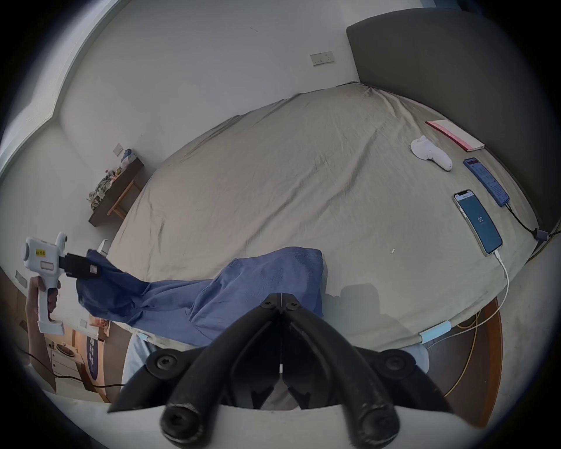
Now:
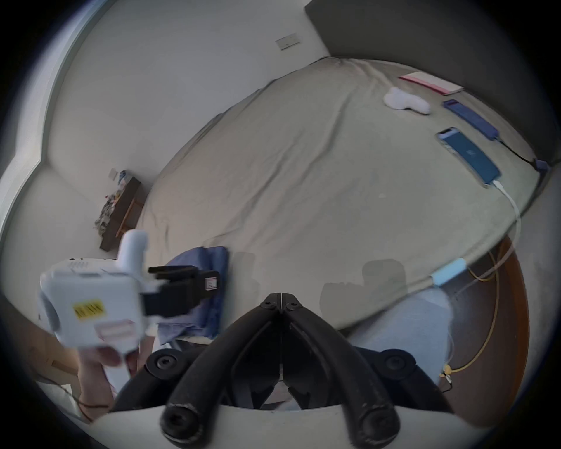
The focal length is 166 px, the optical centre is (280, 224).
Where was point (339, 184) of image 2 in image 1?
[354, 230]
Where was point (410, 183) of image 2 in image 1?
[421, 243]
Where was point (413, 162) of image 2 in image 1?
[427, 221]
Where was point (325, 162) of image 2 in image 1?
[343, 201]
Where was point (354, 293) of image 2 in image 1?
[351, 342]
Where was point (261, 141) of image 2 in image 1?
[278, 158]
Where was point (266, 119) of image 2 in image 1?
[287, 135]
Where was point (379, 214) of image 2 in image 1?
[387, 270]
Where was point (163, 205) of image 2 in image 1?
[162, 196]
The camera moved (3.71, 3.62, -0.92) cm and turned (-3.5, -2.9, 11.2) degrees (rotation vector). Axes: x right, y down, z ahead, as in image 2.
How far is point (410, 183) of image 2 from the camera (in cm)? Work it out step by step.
Same point in image 1: (421, 243)
Lens distortion: too large to triangulate
Estimated depth ~ 20.2 cm
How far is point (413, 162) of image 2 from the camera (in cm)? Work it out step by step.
Same point in image 1: (427, 221)
Lens distortion: too large to triangulate
Estimated depth ~ 21.2 cm
